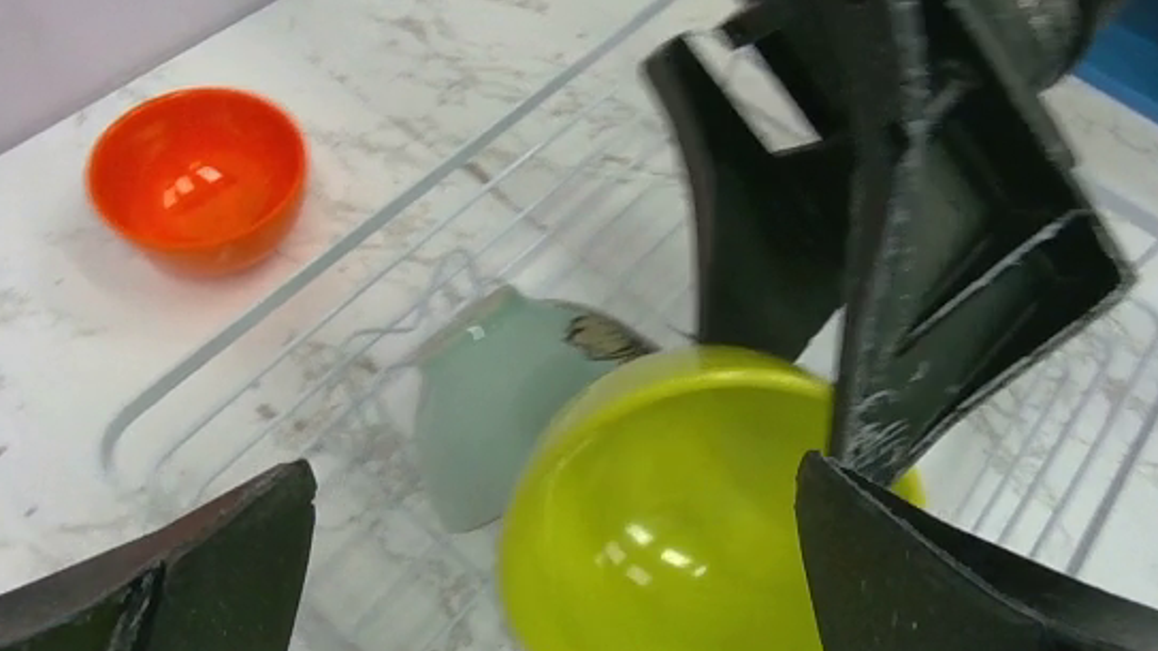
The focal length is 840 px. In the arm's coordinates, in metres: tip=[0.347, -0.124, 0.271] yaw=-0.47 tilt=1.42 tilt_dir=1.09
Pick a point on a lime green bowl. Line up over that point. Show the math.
Lime green bowl: pixel (651, 583)
Going straight down, the gripper lands at: (542, 610)
Gap right in the picture ≈ 0.031 m
Gap up in the picture ≈ 0.011 m
Picture right, in the arm's axes = (cos(yaw), sin(yaw)) = (cos(-0.47), sin(-0.47)) = (0.892, -0.453)
Picture up, in the arm's axes = (-sin(yaw), cos(yaw)) = (0.453, 0.892)
Move = gap right * picture right + gap up * picture up = 0.031 * (0.892, -0.453) + 0.011 * (0.453, 0.892) = (0.033, -0.004) m
New position = tip + move = (0.347, -0.124) + (0.033, -0.004) = (0.380, -0.128) m
Distance to move = sqrt(0.033^2 + (-0.004)^2) = 0.033 m
Lined up already (within 0.02 m)? 0.033 >= 0.02, so no
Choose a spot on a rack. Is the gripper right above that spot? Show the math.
Rack: pixel (561, 201)
Going straight down, the gripper lands at: (542, 610)
Gap right in the picture ≈ 0.013 m
Gap up in the picture ≈ 0.295 m
Picture right, in the arm's axes = (cos(yaw), sin(yaw)) = (cos(-0.47), sin(-0.47)) = (0.892, -0.453)
Picture up, in the arm's axes = (-sin(yaw), cos(yaw)) = (0.453, 0.892)
Move = gap right * picture right + gap up * picture up = 0.013 * (0.892, -0.453) + 0.295 * (0.453, 0.892) = (0.145, 0.257) m
New position = tip + move = (0.347, -0.124) + (0.145, 0.257) = (0.492, 0.133) m
Distance to move = sqrt(0.145^2 + 0.257^2) = 0.295 m
Lined up (within 0.02 m)? 0.295 >= 0.02, so no
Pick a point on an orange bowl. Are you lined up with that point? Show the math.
Orange bowl: pixel (197, 173)
Going straight down, the gripper lands at: (542, 610)
Gap right in the picture ≈ -0.193 m
Gap up in the picture ≈ 0.274 m
Picture right, in the arm's axes = (cos(yaw), sin(yaw)) = (cos(-0.47), sin(-0.47)) = (0.892, -0.453)
Picture up, in the arm's axes = (-sin(yaw), cos(yaw)) = (0.453, 0.892)
Move = gap right * picture right + gap up * picture up = -0.193 * (0.892, -0.453) + 0.274 * (0.453, 0.892) = (-0.048, 0.332) m
New position = tip + move = (0.347, -0.124) + (-0.048, 0.332) = (0.299, 0.208) m
Distance to move = sqrt((-0.048)^2 + 0.332^2) = 0.335 m
Lined up (within 0.02 m)? 0.335 >= 0.02, so no
